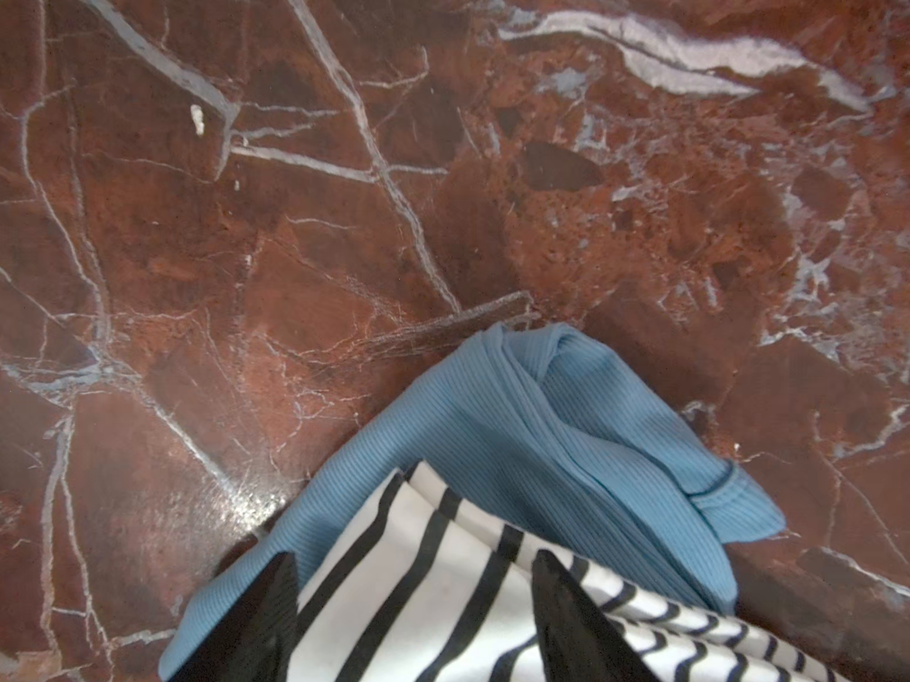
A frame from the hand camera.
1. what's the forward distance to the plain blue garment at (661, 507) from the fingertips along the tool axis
2.7 cm.
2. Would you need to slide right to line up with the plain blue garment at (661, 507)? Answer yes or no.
Yes
